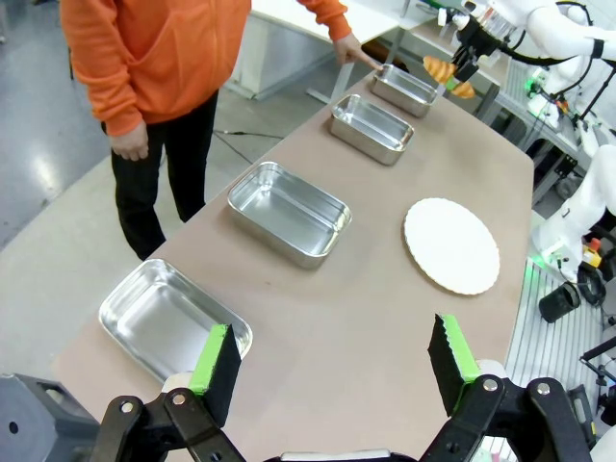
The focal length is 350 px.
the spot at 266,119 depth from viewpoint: 212.4 cm.
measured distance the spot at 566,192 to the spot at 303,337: 313.6 cm.
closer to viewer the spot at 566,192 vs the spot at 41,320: The spot at 41,320.
